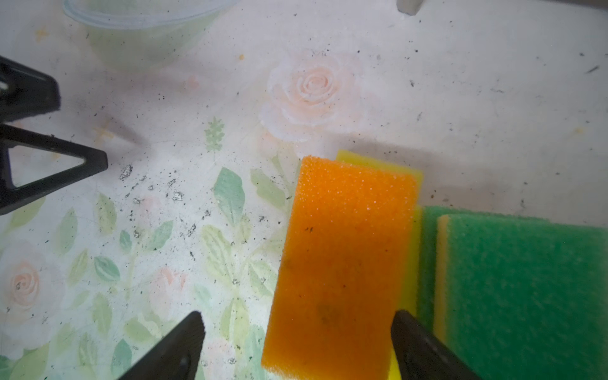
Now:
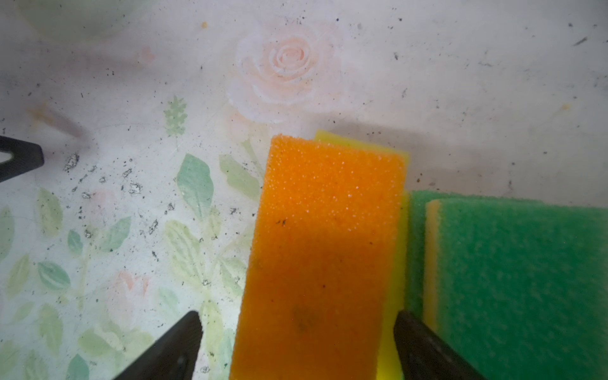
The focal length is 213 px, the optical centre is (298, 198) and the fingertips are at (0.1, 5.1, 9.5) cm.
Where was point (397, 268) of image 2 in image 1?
[409, 274]
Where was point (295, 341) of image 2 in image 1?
[319, 332]
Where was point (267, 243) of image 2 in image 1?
[297, 247]
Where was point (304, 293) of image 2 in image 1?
[328, 291]
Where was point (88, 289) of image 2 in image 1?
[134, 282]
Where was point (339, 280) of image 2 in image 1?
[358, 281]
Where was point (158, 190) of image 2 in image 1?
[197, 198]
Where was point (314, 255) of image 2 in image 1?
[336, 258]
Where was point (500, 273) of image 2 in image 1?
[504, 282]
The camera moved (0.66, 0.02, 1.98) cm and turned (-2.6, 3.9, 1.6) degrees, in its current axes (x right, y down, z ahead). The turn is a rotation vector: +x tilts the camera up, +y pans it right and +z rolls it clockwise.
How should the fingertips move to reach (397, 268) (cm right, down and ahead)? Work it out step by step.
Match in image 1: (409, 274)
Lens distortion: small
Without the rotation = (409, 274) rotated by (2.6, -3.9, -1.6) degrees = (392, 258)
Parallax in y = 258 - 268 = -10 px
Pixels from centre = 258 - 198 = 60 px
Depth = (focal length * move down - pixels from centre * move ahead) / parallax = (213 * 0.02 - 60 * 1.98) / (-10) = (4.26 - 118.8) / (-10) = -114.54 / (-10) = 11.5 cm
Right of the camera ~ 5.3 cm
Down from the camera ~ 3.5 cm
From the fingertips = (right, down, depth) - fingertips = (5.3, 3.5, 11.5) - (0.1, 5.1, 9.5) = (5.2, -1.6, 2.0) cm
Between the fingers? no
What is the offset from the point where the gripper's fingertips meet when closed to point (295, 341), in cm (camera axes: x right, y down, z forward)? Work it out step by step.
Match in image 1: (319, 332)
Lens distortion: small
Without the rotation = (319, 332) rotated by (2.6, -3.9, -1.6) degrees = (308, 318)
Parallax in y = 318 - 341 = -23 px
Pixels from centre = 318 - 198 = 120 px
Depth = (focal length * move down - pixels from centre * move ahead) / parallax = (213 * 0.02 - 120 * 1.98) / (-23) = (4.26 - 237.6) / (-23) = -233.34 / (-23) = 10.1 cm
Right of the camera ~ -0.1 cm
Down from the camera ~ 6.3 cm
From the fingertips = (right, down, depth) - fingertips = (-0.1, 6.3, 10.1) - (0.1, 5.1, 9.5) = (-0.2, 1.2, 0.6) cm
Between the fingers? maybe
